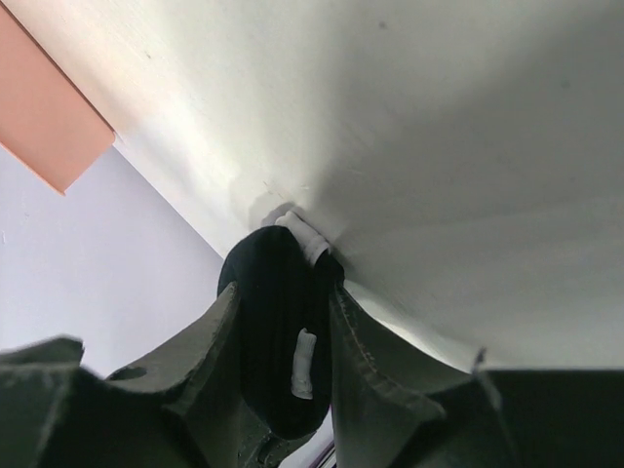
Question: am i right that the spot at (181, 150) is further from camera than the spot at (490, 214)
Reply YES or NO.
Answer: YES

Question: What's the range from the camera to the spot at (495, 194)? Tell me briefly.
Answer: I'd say 0.066 m.

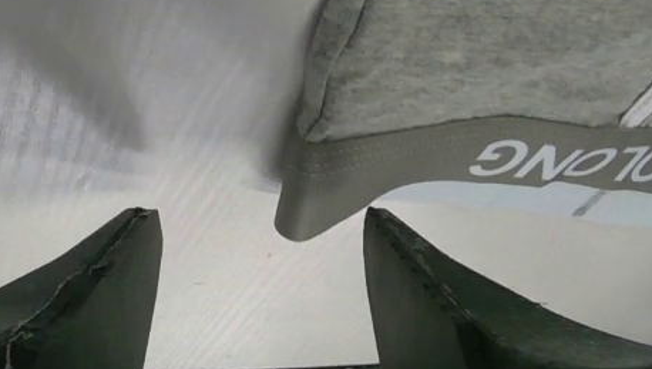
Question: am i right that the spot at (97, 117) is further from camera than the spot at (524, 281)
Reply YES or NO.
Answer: NO

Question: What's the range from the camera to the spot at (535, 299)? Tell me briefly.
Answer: I'd say 0.336 m.

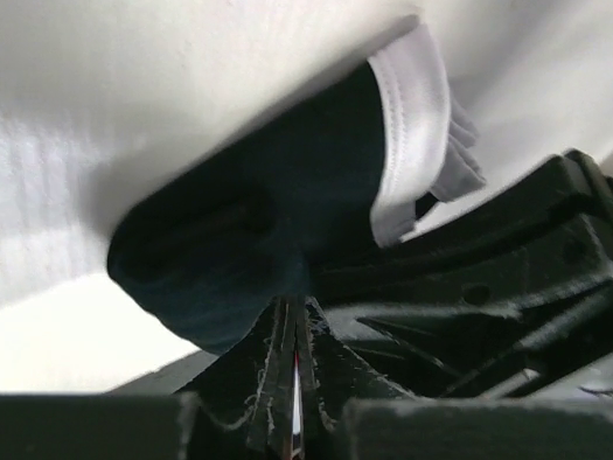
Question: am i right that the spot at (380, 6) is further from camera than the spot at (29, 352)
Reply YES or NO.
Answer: NO

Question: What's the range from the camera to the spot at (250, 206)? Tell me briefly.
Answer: I'd say 0.141 m.

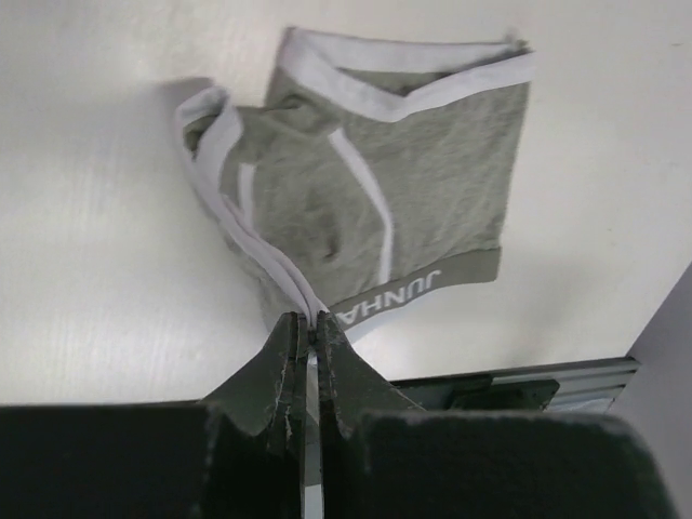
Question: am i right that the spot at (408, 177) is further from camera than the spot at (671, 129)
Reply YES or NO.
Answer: NO

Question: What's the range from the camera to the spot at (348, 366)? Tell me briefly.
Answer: I'd say 0.099 m.

